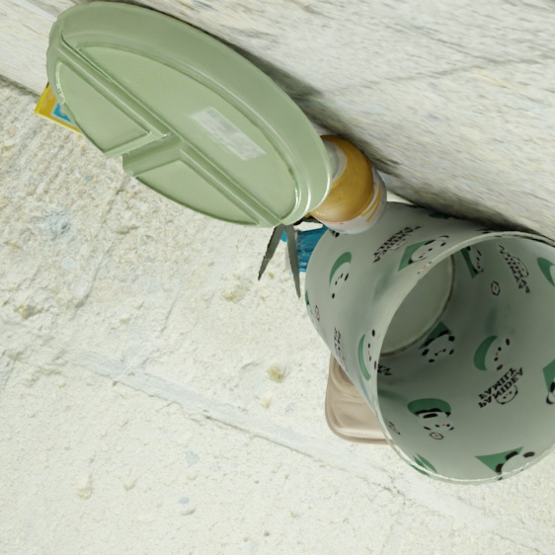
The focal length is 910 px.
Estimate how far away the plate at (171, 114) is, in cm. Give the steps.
Edge pixels: (52, 26), (320, 204)
Actual size ≈ 23.2 cm
Apparent size = √((320 - 52)² + (204 - 26)²) = 322 px
Distance = focal length · actual size / apparent size = 910 · 23.2 / 322 = 65.6 cm
